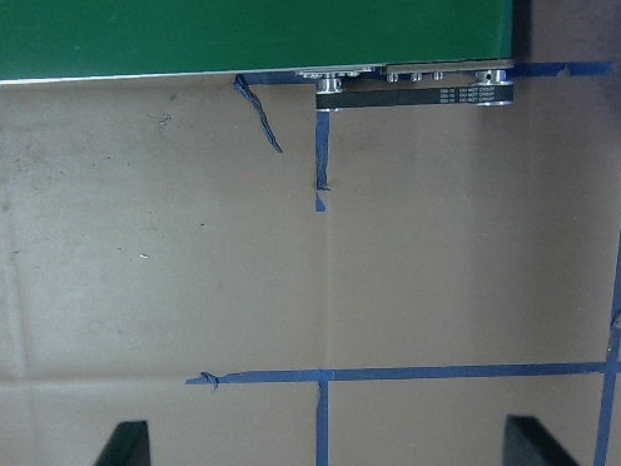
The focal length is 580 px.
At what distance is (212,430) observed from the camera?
1.612 ft

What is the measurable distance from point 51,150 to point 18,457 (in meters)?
0.266

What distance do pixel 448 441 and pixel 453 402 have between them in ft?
0.119

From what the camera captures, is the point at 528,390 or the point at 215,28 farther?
the point at 528,390

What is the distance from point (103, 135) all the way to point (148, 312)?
0.144 meters

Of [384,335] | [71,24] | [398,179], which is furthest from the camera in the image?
[384,335]

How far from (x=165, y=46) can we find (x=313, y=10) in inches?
3.65

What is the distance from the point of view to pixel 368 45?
1.172 feet

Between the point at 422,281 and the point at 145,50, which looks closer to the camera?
the point at 145,50

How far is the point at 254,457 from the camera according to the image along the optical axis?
19.65 inches

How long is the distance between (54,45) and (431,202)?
0.942 feet

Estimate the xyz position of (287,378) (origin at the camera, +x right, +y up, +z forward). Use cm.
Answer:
(-1.9, -12.0, 48.3)

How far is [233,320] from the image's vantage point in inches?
18.48

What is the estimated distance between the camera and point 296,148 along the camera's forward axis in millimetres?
440

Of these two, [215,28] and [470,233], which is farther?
[470,233]

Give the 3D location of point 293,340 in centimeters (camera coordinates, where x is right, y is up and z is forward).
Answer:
(-1.4, -8.7, 47.6)

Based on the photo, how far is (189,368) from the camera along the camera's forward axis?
47.7 cm

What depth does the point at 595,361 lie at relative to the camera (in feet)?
1.622

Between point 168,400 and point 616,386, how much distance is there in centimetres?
37.5

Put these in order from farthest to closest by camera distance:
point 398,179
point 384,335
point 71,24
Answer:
point 384,335 > point 398,179 > point 71,24

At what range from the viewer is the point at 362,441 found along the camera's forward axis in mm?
501

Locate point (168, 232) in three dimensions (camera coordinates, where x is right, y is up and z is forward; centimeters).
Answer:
(-11.1, 0.0, 45.0)

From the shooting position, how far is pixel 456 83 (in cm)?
36.9
